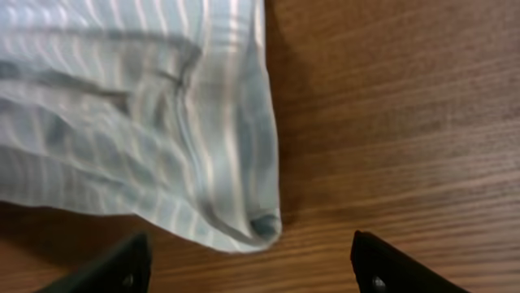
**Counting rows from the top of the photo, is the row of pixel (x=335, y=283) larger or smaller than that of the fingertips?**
larger

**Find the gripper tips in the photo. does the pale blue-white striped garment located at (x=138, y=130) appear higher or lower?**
higher

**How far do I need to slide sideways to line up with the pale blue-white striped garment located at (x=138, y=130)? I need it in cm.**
6.1cm to the left

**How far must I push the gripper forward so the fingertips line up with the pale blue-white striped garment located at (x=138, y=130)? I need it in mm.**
roughly 53mm

